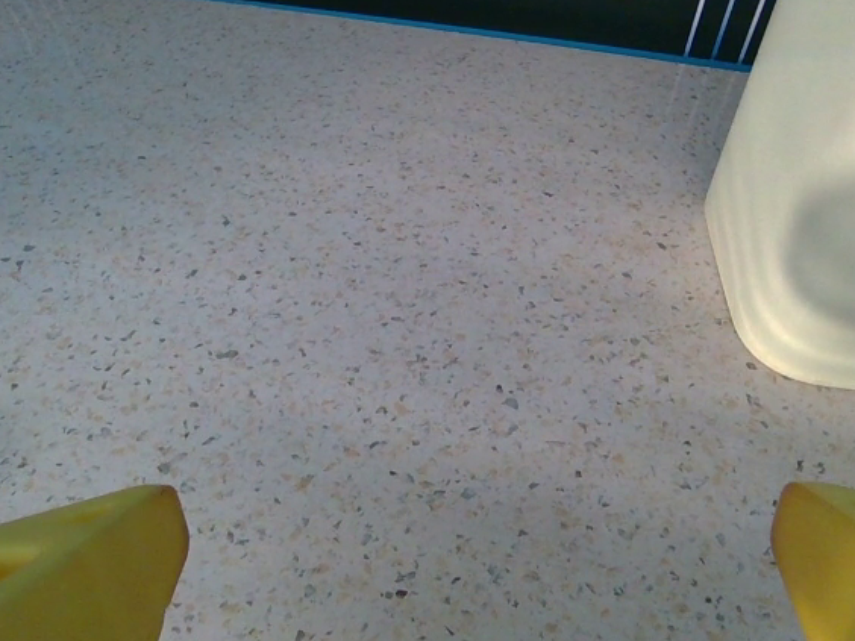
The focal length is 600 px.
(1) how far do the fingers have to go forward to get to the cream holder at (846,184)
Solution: The cream holder at (846,184): 0.094 metres.
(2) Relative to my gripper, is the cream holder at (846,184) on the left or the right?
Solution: Right, no doubt.
